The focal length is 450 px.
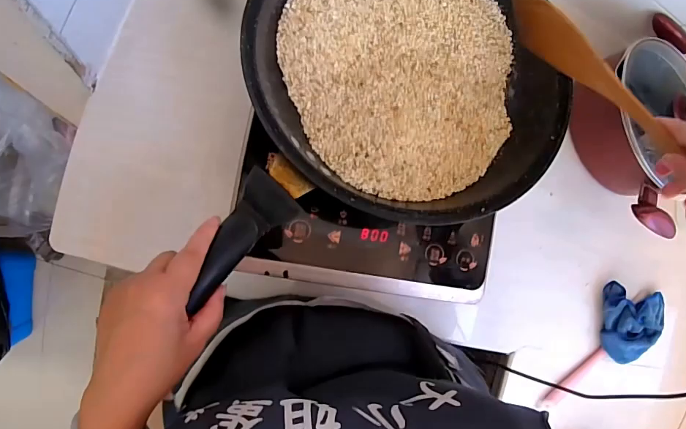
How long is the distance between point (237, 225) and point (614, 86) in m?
0.335

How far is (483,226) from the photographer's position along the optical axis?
1.625 ft

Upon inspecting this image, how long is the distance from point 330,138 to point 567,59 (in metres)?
0.241

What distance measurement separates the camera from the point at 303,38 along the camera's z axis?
417mm

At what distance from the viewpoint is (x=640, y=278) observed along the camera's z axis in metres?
0.634

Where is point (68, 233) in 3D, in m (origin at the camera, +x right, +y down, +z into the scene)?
(-0.317, 0.012, 0.449)

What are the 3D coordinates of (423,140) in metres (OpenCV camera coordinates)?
(0.076, -0.072, 0.426)

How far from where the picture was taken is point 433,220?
1.249 ft

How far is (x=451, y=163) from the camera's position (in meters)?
0.433

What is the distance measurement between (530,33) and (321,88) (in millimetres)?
223

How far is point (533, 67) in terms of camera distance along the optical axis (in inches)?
17.95

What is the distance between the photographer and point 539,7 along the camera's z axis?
0.367 meters

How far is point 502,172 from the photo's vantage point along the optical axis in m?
0.430

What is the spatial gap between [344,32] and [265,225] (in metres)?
0.224

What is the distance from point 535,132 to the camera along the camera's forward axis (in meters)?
0.434

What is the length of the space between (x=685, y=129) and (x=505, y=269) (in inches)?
13.91

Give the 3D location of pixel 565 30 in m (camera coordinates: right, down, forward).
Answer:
(0.197, -0.175, 0.353)
